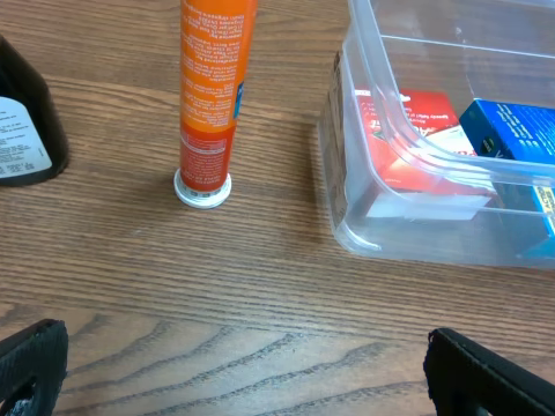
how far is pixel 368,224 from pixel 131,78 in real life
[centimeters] Approx. 19.3 cm.
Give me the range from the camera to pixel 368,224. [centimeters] Approx. 21.2 cm.
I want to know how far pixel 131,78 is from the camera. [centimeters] Approx. 26.3 cm.
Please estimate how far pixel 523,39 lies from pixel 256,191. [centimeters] Approx. 19.4 cm.
